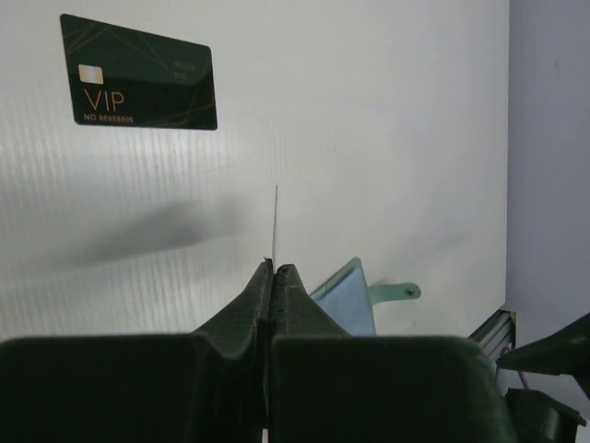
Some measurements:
Measured from the camera, the closer of the spot at pixel (503, 75) and the spot at pixel (237, 94) is the spot at pixel (237, 94).
The Euclidean distance from the spot at pixel (237, 94) to the spot at pixel (130, 76) measures 7 cm.
The spot at pixel (361, 315) and the spot at pixel (25, 131) are 30 cm apart.
Out of the spot at pixel (424, 147) and the spot at pixel (337, 65), closest to the camera is the spot at pixel (337, 65).
In camera coordinates, the spot at pixel (25, 131) has a depth of 17 cm.
In this image, the depth of the spot at pixel (361, 315) is roughly 36 cm.
Seen from the camera, the spot at pixel (130, 76) lies at a depth of 20 cm.
